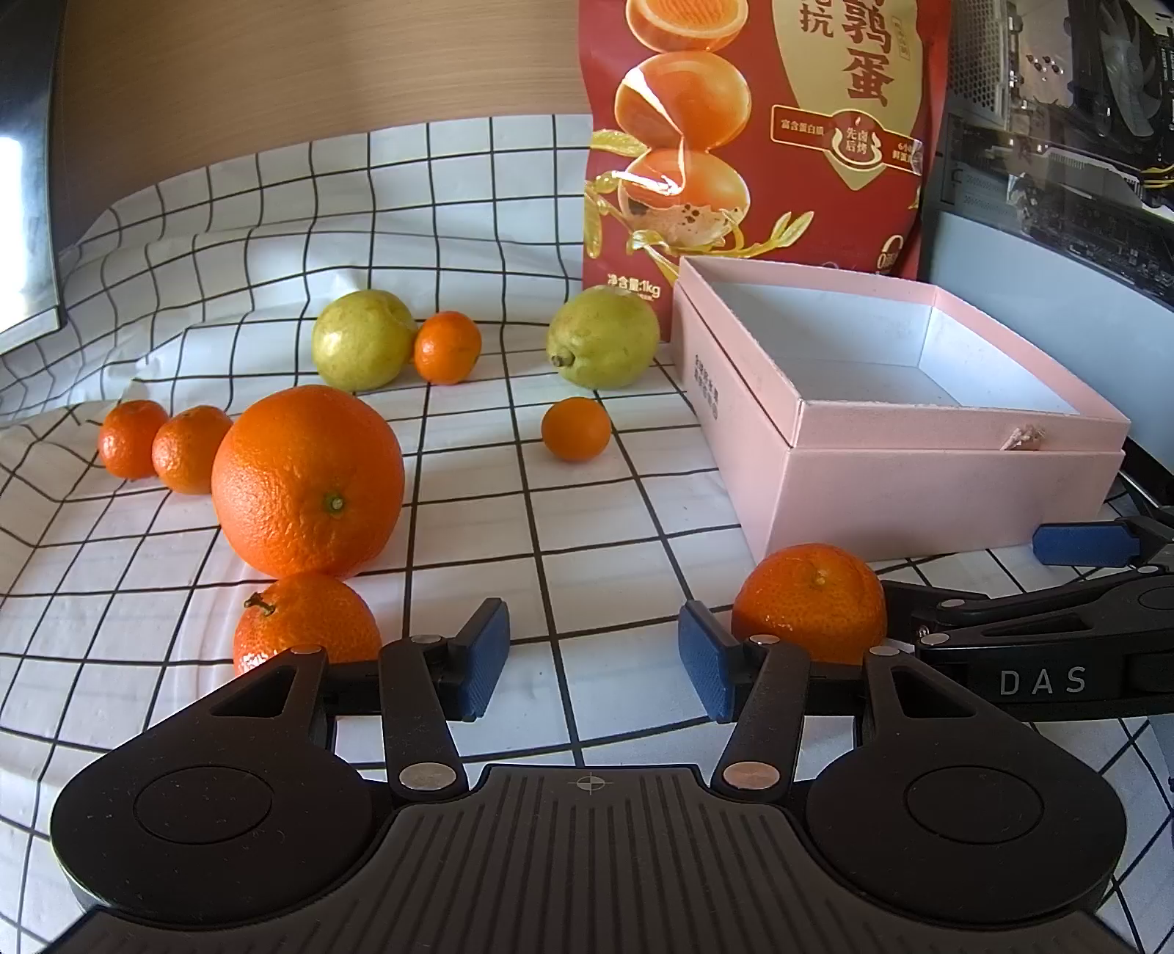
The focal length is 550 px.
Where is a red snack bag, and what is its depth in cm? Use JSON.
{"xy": [756, 147], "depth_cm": 28.0}
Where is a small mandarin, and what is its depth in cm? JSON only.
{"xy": [446, 347], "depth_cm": 29.0}
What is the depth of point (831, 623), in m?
0.128
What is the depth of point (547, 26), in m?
0.304
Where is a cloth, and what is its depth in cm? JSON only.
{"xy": [221, 243], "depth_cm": 30.0}
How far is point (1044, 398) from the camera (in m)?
0.222
